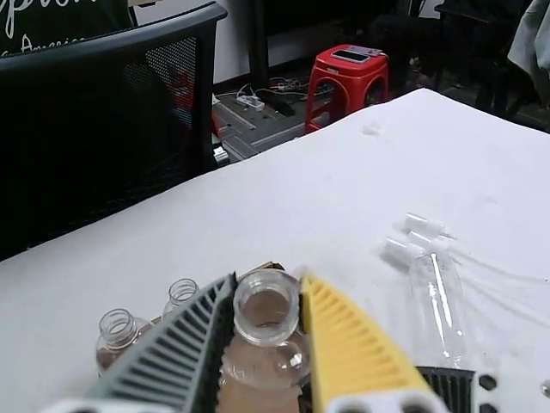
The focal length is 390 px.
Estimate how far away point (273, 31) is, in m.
2.181
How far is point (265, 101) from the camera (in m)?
2.237
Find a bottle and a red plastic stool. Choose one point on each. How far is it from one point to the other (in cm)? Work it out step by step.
Bottle: at (121, 330), depth ≈ 23.6 cm
Red plastic stool: at (359, 82), depth ≈ 162.8 cm
Offset across the image ≈ 74.6 cm
Depth offset = 162.8 - 23.6 = 139.2 cm
Straight-line distance = √(offset across the image² + depth offset²) = √(74.6² + 139.2²) = 157.9 cm
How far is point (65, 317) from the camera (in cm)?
36.8
